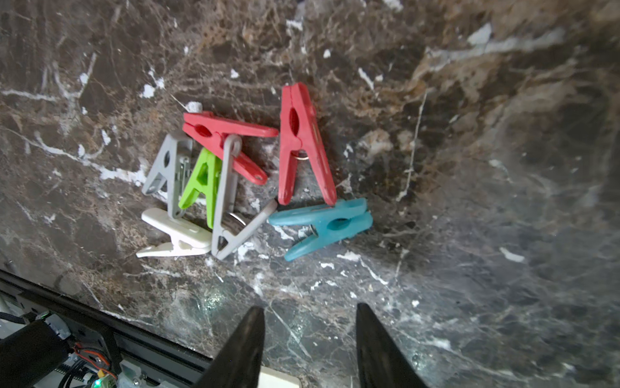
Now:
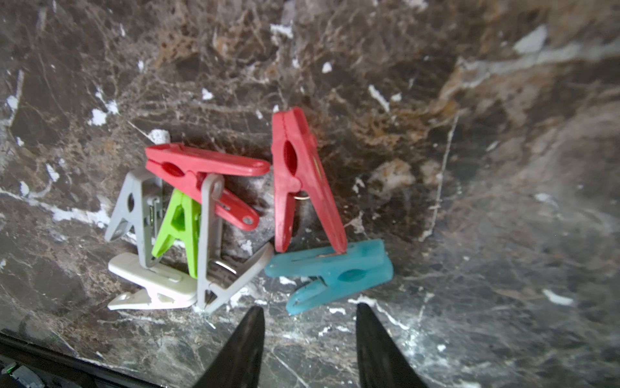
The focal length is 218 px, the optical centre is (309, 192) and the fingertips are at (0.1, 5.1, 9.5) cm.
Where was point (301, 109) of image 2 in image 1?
[305, 85]
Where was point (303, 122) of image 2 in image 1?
[306, 94]
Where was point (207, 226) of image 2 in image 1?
[225, 178]
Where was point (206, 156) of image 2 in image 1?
[229, 121]
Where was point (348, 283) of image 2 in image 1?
[335, 232]
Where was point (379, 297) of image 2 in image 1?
[362, 253]
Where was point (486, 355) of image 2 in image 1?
[454, 311]
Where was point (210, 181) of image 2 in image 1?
[231, 139]
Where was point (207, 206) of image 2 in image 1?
[227, 160]
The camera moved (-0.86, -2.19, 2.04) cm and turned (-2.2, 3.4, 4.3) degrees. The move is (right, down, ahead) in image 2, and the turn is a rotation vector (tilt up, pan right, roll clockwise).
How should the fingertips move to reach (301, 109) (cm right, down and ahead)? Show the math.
Same point in image 1: (305, 85)
Lens distortion: small, but non-square pixels can throw off triangulation
Depth ≈ 7.9 cm
Right of the camera ≈ -0.3 cm
Down from the camera ≈ -2.8 cm
From the fingertips = (right, down, depth) - fingertips = (-0.3, -2.8, 7.9) - (0.1, 5.1, 9.5) = (-0.4, -7.9, -1.6) cm
Would closing now pinch that exact spot? no
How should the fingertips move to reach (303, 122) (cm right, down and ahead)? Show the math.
Same point in image 1: (306, 94)
Lens distortion: small, but non-square pixels can throw off triangulation
Depth ≈ 7.8 cm
Right of the camera = (x - centre x) · depth / focal length = (303 - 309) · 7.8 / 218 = -0.2 cm
Down from the camera = (y - centre y) · depth / focal length = (122 - 192) · 7.8 / 218 = -2.5 cm
From the fingertips = (right, down, depth) - fingertips = (-0.2, -2.5, 7.8) - (0.1, 5.1, 9.5) = (-0.3, -7.6, -1.7) cm
Would closing now pinch that exact spot? no
